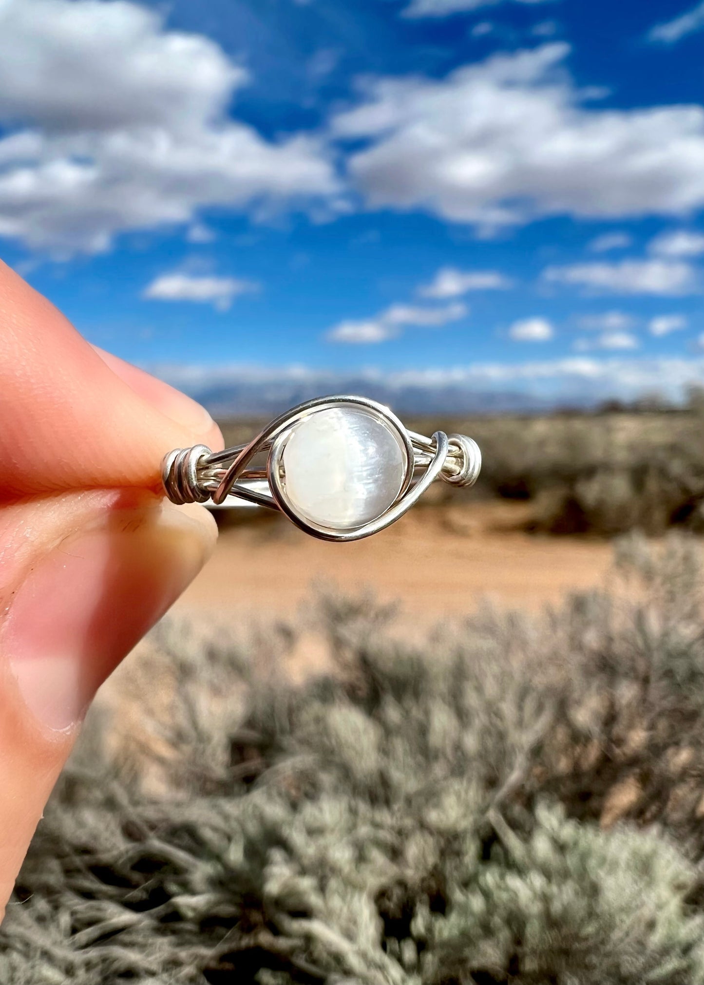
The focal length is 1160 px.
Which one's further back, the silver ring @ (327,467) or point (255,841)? Point (255,841) is the more distant one.
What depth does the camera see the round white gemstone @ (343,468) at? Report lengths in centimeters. Around 7.0 centimeters.
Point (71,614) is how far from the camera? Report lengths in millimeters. Estimated at 72 millimeters.
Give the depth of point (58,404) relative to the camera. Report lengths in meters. That's 0.069 meters.
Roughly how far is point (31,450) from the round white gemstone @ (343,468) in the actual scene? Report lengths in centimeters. 1.8 centimeters
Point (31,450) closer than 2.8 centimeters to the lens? No.
